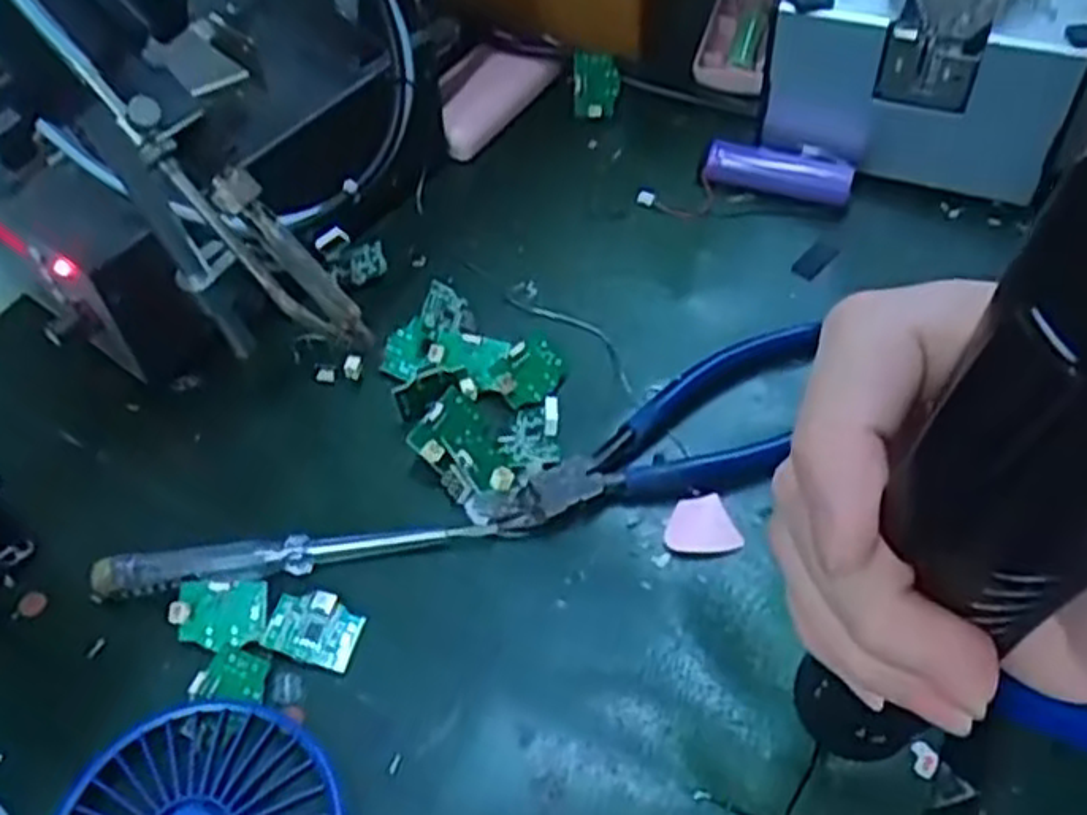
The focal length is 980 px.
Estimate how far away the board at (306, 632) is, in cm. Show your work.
Opposite edges: (271, 611), (356, 646)
True span parallel to the image plane ≈ 3.1 cm
Apparent span = √((356 − 271)² + (646 − 611)²) = 92 px
Distance from the camera = focal length × true span ÷ apparent span = 980 × 3.1 ÷ 92 = 33.0 cm
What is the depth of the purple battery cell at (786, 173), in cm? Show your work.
Opposite edges: (704, 157), (852, 186)
True span parallel to the image plane ≈ 7.0 cm
Apparent span = √((852 − 704)² + (186 − 157)²) = 151 px
Distance from the camera = focal length × true span ÷ apparent span = 980 × 7.0 ÷ 151 = 45.4 cm
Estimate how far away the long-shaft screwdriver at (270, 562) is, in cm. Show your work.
Opposite edges: (90, 580), (498, 528)
True span parallel to the image plane ≈ 14.5 cm
Apparent span = √((498 − 90)² + (580 − 528)²) = 411 px
Distance from the camera = focal length × true span ÷ apparent span = 980 × 14.5 ÷ 411 = 34.6 cm
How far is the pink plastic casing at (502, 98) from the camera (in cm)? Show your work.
Opposite edges: (453, 159), (558, 59)
True span parallel to the image plane ≈ 7.2 cm
Apparent span = √((558 − 453)² + (159 − 59)²) = 145 px
Distance from the camera = focal length × true span ÷ apparent span = 980 × 7.2 ÷ 145 = 48.7 cm
